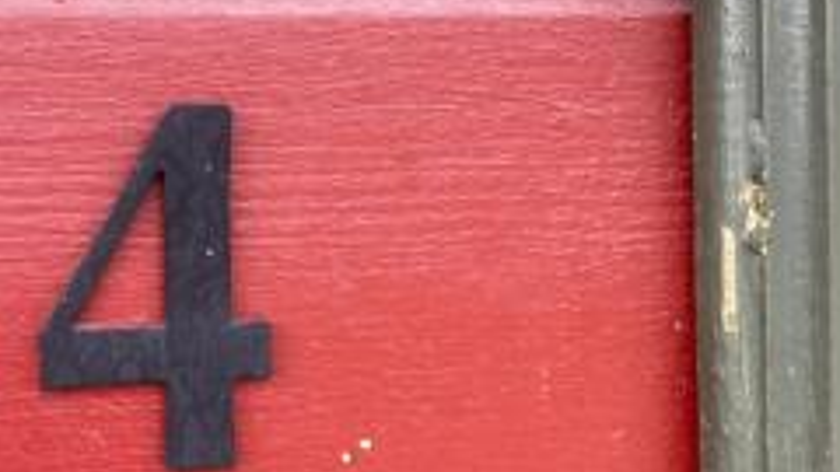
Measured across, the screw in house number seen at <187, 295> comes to 2.1 inches.
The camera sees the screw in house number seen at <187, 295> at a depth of 21.5 inches.
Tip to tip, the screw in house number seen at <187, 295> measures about 3.6 inches.
